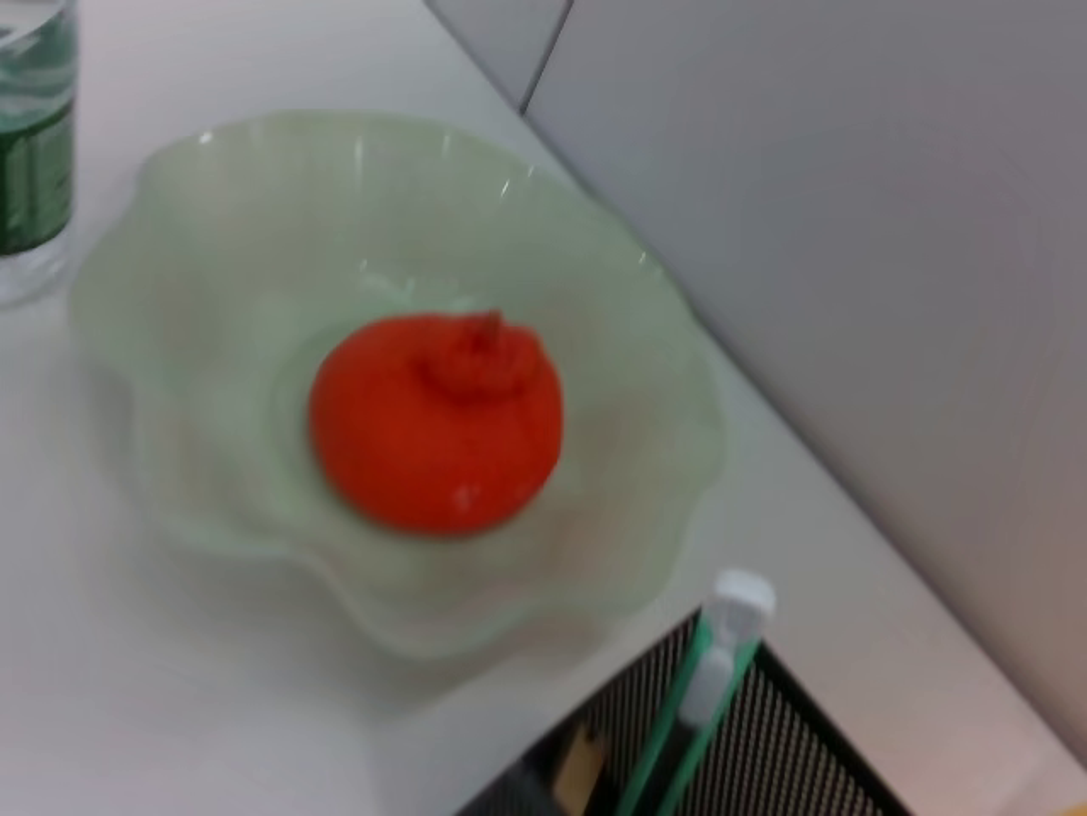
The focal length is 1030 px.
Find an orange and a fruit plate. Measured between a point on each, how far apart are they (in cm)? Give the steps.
Orange: pixel (437, 420), depth: about 33.6 cm
Fruit plate: pixel (206, 189), depth: about 36.0 cm
Offset in the image plane: about 11.5 cm
Depth offset = 36.0 - 33.6 = 2.4 cm
Total distance = sqrt(offset in the image plane^2 + depth offset^2) = sqrt(11.5^2 + 2.4^2) = 11.7 cm
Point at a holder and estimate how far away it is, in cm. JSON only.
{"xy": [782, 748], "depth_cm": 27.1}
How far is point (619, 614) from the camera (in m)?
0.378
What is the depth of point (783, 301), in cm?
44.6
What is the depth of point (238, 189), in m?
0.370
